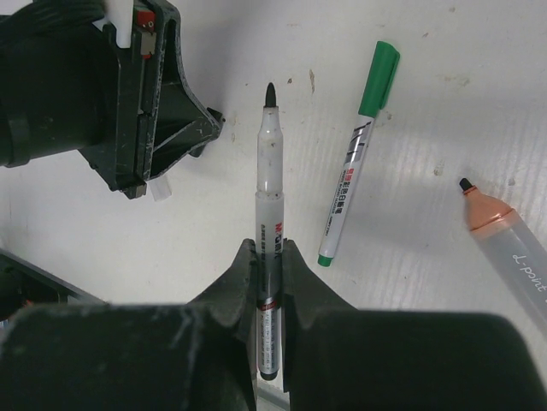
<question>Please estimate how far pixel (257,102) lies from pixel (2,128). (in centimeters)</question>
<answer>15.5cm.</answer>
<question>Which one is deeper in the image, pixel (14,66) or pixel (452,253)?</question>
<answer>Pixel (452,253).</answer>
<question>distance from camera to pixel (32,74) (centimeters)?</question>
<answer>12.7cm.</answer>
<question>Which is at less depth: pixel (257,102) or pixel (2,128)?</question>
<answer>Pixel (2,128).</answer>
<question>Give me the range from the camera to pixel (314,69). (in centimeters)</question>
<answer>21.8cm.</answer>
<question>need distance pixel (314,69) to pixel (32,74)
(in centimeters)</question>
<answer>15.6cm.</answer>
